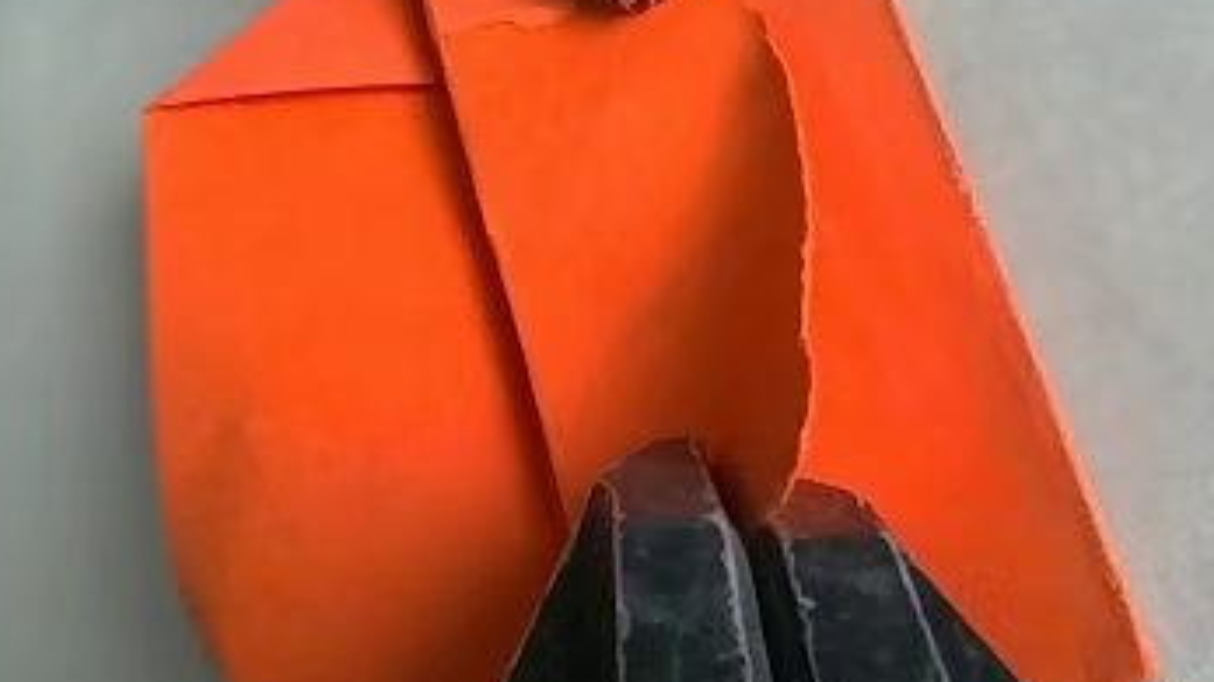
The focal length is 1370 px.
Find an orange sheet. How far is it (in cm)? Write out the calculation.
Position in the image: (498, 236)
Endpoints: (157, 377), (920, 82)
Apparent span = √((920 - 157)² + (377 - 82)²) = 818 px
Real span ≈ 7.2 cm
Distance = focal length · real span / apparent span = 1370 · 7.2 / 818 = 12.1 cm
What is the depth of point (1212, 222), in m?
0.103
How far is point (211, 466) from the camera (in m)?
0.118
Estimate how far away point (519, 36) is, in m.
0.132
